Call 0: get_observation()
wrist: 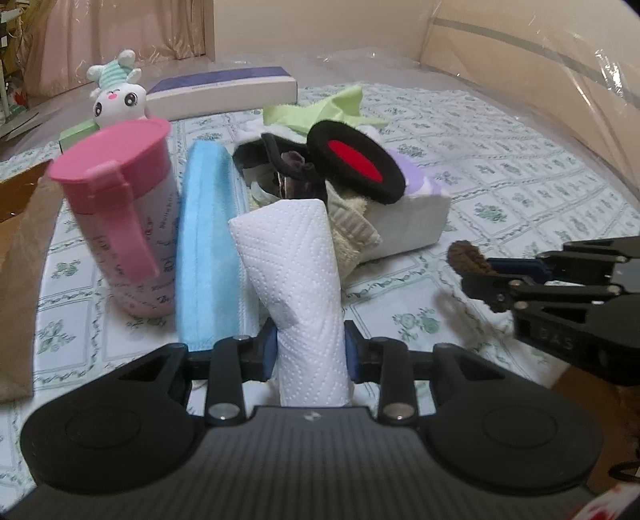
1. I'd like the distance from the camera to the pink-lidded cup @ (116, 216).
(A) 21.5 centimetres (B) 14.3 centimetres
B
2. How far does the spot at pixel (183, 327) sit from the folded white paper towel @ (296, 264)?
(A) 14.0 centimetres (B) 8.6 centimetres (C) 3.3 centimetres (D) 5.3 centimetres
B
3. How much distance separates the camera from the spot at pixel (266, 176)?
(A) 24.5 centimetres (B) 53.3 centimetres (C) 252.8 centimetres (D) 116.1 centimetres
A
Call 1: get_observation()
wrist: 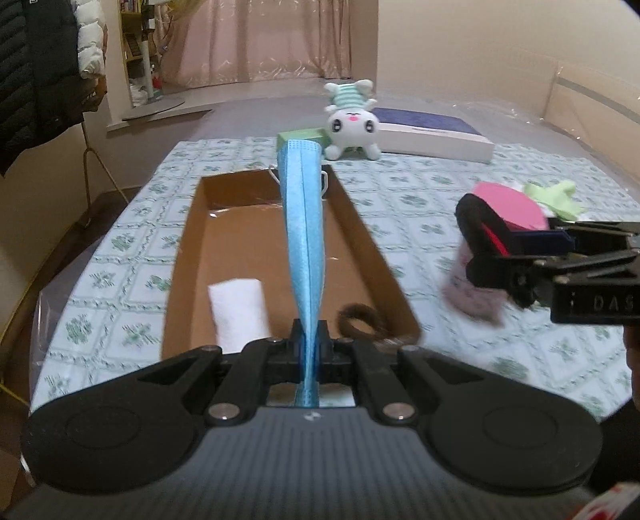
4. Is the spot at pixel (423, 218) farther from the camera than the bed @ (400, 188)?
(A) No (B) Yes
A
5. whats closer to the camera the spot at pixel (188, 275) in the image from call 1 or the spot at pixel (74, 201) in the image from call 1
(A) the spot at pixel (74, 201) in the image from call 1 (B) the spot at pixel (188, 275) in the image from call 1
B
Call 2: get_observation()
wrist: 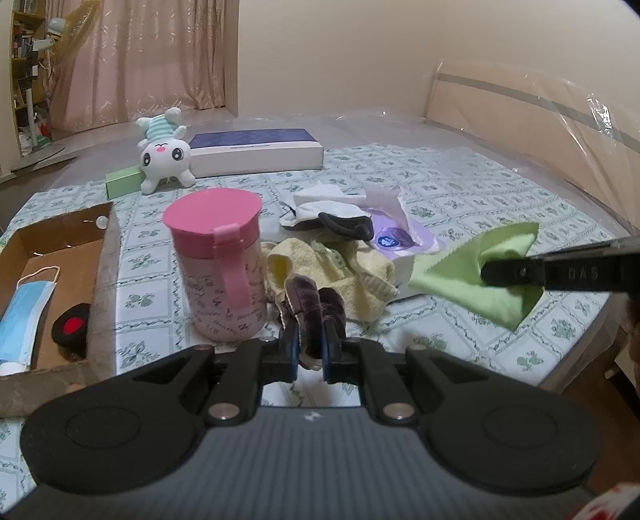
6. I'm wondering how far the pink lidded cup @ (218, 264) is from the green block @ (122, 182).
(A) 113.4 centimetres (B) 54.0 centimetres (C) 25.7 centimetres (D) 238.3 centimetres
B
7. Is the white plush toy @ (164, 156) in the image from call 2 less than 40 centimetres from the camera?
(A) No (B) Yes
A
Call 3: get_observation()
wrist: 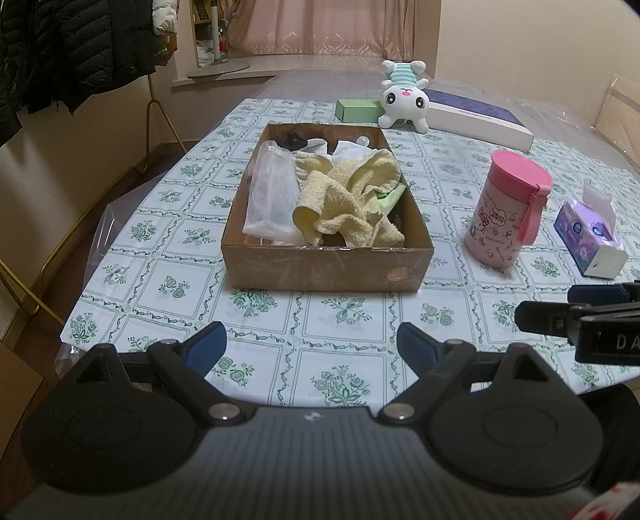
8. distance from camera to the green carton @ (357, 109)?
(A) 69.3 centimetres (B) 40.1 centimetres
A
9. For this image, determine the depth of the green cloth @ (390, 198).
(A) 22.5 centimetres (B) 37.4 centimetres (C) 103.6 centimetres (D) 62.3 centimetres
B
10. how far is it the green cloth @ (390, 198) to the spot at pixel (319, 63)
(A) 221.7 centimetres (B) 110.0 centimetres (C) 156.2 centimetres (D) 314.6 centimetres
C
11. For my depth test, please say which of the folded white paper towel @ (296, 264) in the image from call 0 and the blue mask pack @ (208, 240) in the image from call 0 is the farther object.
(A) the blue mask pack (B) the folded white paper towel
A
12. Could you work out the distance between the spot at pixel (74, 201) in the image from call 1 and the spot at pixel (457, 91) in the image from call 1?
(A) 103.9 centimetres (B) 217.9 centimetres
B
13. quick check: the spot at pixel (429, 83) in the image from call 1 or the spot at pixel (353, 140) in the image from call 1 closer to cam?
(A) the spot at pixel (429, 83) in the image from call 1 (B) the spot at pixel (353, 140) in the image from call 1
B
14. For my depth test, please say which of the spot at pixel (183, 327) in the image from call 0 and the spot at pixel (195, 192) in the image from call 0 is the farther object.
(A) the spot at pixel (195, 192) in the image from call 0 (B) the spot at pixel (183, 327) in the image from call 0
A
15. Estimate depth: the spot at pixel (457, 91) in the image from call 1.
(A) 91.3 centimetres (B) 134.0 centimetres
B
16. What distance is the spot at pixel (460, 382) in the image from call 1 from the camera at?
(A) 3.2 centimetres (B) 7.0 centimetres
B
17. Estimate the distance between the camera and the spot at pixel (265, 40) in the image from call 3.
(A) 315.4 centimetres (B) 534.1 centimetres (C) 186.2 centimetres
C
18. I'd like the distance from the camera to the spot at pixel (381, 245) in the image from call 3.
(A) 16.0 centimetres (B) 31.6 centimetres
B
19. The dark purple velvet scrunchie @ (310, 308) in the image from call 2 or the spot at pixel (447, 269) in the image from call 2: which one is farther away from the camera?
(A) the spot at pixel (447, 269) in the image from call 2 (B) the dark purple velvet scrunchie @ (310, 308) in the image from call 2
A
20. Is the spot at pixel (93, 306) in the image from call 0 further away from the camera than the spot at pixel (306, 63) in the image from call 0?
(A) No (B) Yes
A
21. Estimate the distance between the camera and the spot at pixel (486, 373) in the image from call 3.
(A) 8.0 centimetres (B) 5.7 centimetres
A
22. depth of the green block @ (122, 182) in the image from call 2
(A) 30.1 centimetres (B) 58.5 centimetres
B
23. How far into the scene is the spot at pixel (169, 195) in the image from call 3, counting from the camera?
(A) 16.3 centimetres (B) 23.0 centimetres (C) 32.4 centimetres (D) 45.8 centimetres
D
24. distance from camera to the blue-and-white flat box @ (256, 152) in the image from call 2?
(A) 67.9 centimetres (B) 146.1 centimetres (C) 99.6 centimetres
A
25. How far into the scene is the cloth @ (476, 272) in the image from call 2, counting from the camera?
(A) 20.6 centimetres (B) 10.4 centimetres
A
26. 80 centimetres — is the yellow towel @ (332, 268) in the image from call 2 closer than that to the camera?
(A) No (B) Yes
B
